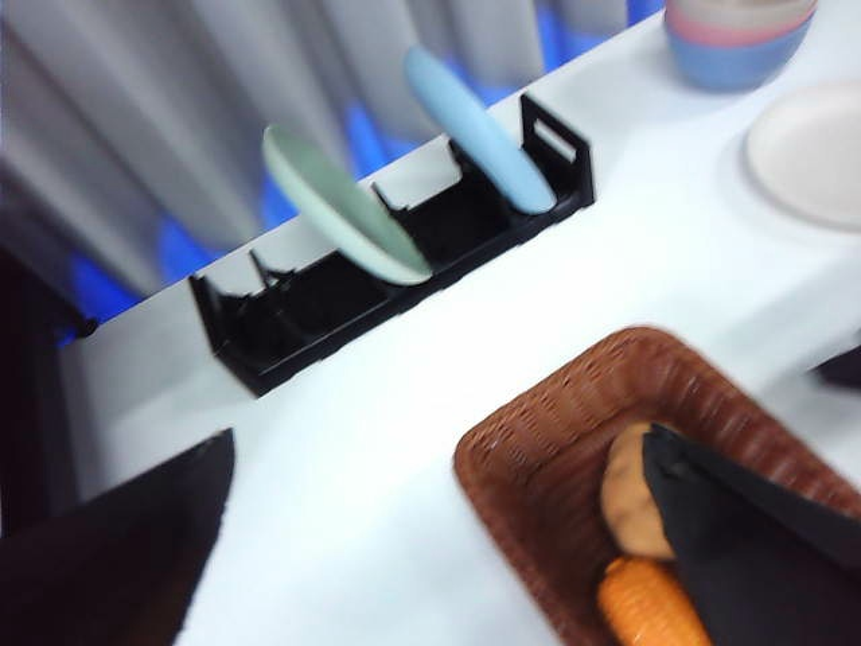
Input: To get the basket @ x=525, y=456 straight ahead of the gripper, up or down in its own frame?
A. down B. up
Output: A.
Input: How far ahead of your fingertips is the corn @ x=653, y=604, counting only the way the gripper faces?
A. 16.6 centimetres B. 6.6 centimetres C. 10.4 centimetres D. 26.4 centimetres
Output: A.
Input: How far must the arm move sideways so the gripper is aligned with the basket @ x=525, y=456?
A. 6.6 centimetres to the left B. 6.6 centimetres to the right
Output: B.
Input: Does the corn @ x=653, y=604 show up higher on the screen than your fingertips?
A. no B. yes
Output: A.
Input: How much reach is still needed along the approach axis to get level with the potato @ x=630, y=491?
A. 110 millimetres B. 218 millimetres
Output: B.
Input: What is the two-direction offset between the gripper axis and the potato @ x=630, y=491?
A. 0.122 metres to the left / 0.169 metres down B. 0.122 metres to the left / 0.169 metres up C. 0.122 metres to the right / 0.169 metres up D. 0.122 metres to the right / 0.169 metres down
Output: D.
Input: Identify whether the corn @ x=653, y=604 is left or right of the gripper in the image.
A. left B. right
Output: B.
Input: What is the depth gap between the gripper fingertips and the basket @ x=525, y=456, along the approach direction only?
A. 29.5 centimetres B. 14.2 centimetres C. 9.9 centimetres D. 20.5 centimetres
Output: A.
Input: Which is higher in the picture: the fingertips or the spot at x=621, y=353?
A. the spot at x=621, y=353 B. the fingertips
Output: A.
